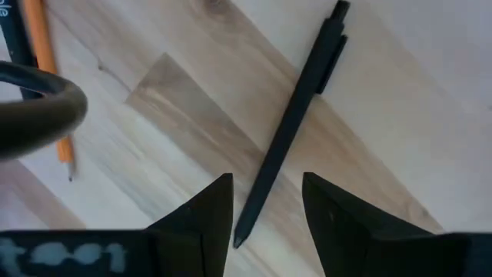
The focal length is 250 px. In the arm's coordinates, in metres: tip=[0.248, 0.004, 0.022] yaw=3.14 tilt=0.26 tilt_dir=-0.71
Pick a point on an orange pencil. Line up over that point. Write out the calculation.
Orange pencil: pixel (36, 19)
Going straight down, the gripper lands at: (276, 167)
Gap right in the picture ≈ -0.138 m
Gap up in the picture ≈ 0.084 m
Picture right, in the arm's axes = (cos(yaw), sin(yaw)) = (cos(3.14), sin(3.14)) = (-1.000, 0.002)
Picture up, in the arm's axes = (-sin(yaw), cos(yaw)) = (-0.002, -1.000)
Move = gap right × picture right + gap up × picture up = -0.138 × (-1.000, 0.002) + 0.084 × (-0.002, -1.000) = (0.138, -0.084) m
New position = tip + move = (0.248, 0.004) + (0.138, -0.084) = (0.386, -0.080) m
Distance to move = √(0.138² + (-0.084)²) = 0.162 m
Lined up already (within 0.02 m)? 0.162 ≥ 0.02, so no
